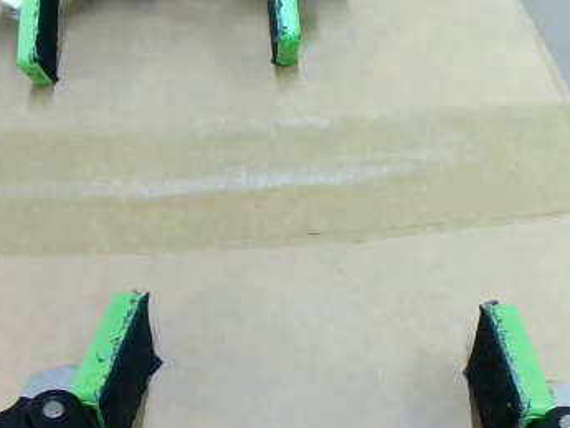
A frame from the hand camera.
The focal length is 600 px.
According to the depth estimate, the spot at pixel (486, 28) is 229 mm from the camera.
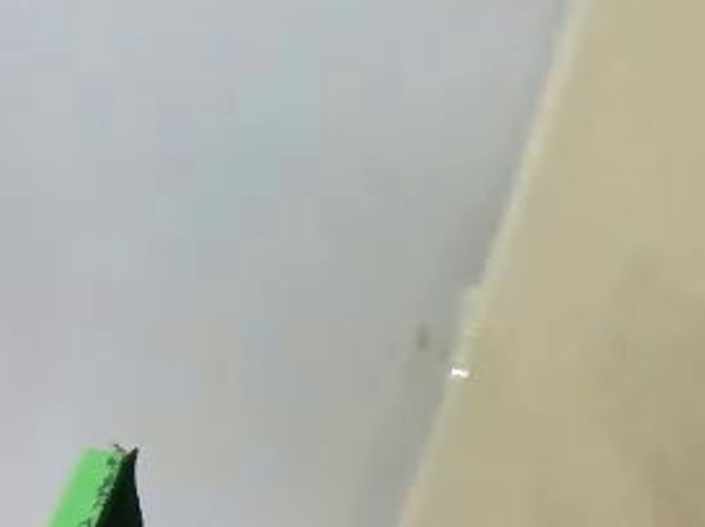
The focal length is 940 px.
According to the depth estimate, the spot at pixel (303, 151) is 363 mm from the camera.
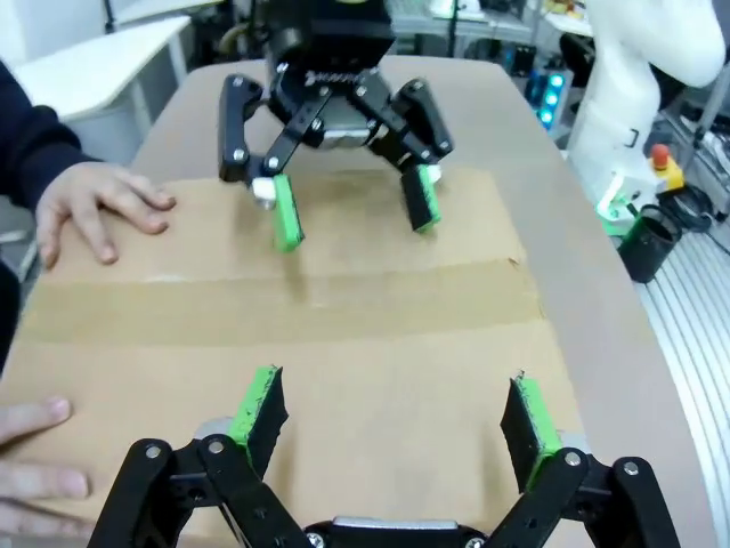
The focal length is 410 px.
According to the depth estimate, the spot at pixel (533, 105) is 1855 mm from the camera.
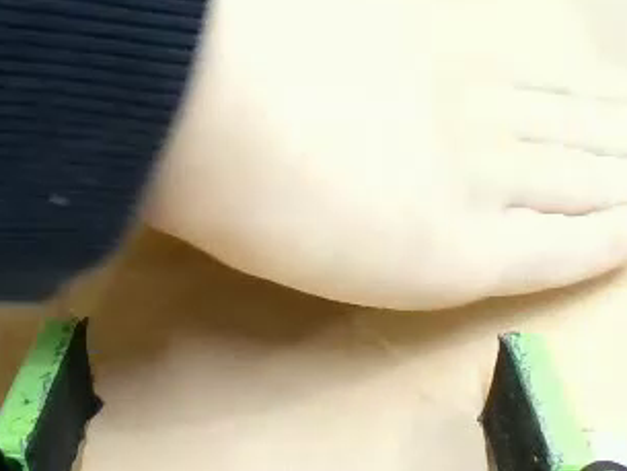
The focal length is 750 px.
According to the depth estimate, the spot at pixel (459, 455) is 146 mm from the camera.
